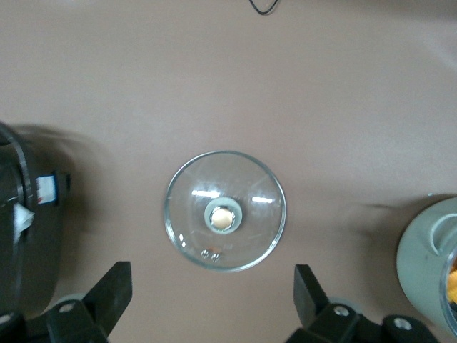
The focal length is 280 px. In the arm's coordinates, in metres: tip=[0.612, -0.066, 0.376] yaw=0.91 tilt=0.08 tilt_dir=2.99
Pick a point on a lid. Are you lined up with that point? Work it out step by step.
Lid: at (226, 200)
Going straight down, the gripper lands at: (232, 204)
Error right in the image ~ -0.013 m
Error up in the image ~ 0.007 m
Image right, in the arm's axes = (cos(yaw), sin(yaw)) = (cos(0.91), sin(0.91)) = (0.614, 0.790)
Image up, in the arm's axes = (-sin(yaw), cos(yaw)) = (-0.790, 0.614)
Move = error right * image right + error up * image up = -0.013 * (0.614, 0.790) + 0.007 * (-0.790, 0.614) = (-0.014, -0.006) m
New position = tip + move = (0.612, -0.066) + (-0.014, -0.006) = (0.598, -0.072) m
Distance to move = sqrt((-0.014)**2 + (-0.006)**2) = 0.015 m
Lined up (within 0.02 m)? 0.015 < 0.02, so yes
